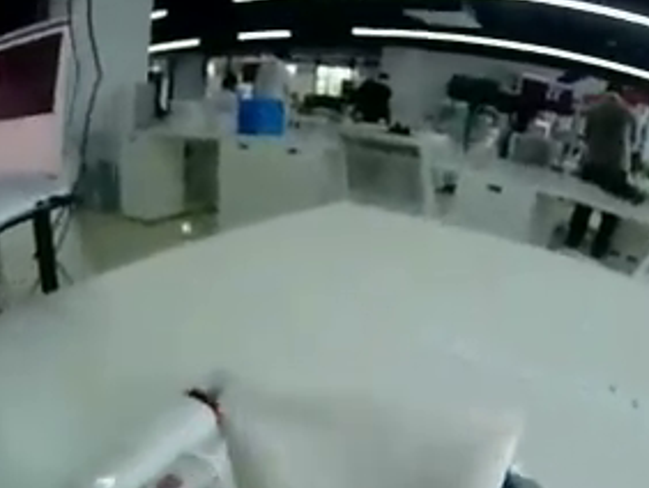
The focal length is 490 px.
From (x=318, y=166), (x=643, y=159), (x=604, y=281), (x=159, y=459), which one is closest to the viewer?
(x=159, y=459)

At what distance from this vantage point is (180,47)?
5.56m

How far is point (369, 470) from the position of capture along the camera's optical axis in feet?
0.28

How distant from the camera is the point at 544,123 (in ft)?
14.97

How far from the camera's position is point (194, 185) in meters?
3.83

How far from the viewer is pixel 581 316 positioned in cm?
64.8

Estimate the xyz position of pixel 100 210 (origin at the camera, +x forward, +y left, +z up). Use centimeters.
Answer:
(421.3, 206.5, 40.4)

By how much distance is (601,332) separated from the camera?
59.8 cm

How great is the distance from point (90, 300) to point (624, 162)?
4.26 m

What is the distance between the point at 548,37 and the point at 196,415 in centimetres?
543.0

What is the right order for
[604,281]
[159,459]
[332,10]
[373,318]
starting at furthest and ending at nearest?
[332,10]
[604,281]
[373,318]
[159,459]

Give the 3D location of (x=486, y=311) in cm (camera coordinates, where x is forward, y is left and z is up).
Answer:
(62.9, -21.8, -8.6)

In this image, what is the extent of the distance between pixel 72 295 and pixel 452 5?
5311 millimetres

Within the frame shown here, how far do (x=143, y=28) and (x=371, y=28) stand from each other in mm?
2477

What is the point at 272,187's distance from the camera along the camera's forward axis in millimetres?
2923

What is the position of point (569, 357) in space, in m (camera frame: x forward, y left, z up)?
(0.513, -0.289, -0.124)

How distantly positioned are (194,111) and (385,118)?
2744 millimetres

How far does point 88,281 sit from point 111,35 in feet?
14.38

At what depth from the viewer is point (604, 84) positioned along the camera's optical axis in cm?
444.1

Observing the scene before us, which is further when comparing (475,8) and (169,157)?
(475,8)

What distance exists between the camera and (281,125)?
3240mm

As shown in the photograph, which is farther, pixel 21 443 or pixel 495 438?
pixel 21 443

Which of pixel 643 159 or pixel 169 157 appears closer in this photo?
pixel 169 157
